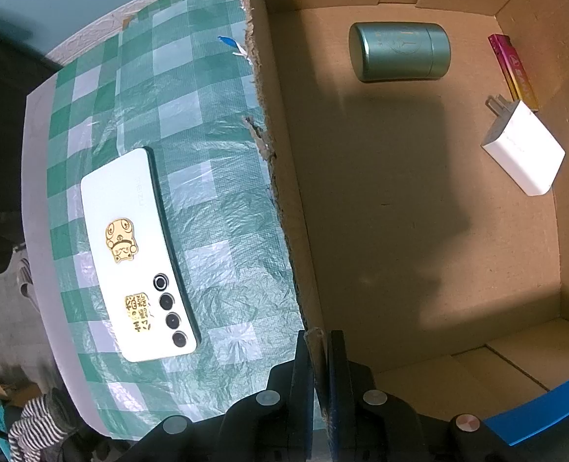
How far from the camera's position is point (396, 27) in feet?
0.505

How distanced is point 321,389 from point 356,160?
15.0 cm

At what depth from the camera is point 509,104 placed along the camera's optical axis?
0.173 m

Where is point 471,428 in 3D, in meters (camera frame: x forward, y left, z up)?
(0.052, -0.046, -0.049)

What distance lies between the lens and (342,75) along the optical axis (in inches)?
7.82

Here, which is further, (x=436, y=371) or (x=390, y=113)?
(x=390, y=113)

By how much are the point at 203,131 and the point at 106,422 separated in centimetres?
29.1

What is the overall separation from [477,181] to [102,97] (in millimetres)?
323

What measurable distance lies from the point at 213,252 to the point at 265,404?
14.8cm

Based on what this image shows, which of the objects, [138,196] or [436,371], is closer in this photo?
[436,371]

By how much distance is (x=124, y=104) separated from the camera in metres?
0.216

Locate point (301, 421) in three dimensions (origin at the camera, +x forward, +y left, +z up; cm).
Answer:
(6.7, -0.3, -5.0)

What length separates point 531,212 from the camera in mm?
183

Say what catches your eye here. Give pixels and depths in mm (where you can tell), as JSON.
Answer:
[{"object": "pink-and-yellow lighter", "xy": [515, 73], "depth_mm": 174}, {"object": "white plug adapter", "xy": [522, 154], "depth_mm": 158}, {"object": "cardboard box", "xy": [289, 205]}, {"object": "green-checked plastic cloth", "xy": [201, 136], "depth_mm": 209}, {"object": "pale phone", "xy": [135, 254], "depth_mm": 210}, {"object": "green cylindrical tin", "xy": [400, 52], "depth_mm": 156}]

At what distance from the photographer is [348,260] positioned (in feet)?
0.651

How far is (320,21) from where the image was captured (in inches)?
7.88

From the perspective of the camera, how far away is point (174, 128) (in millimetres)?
211
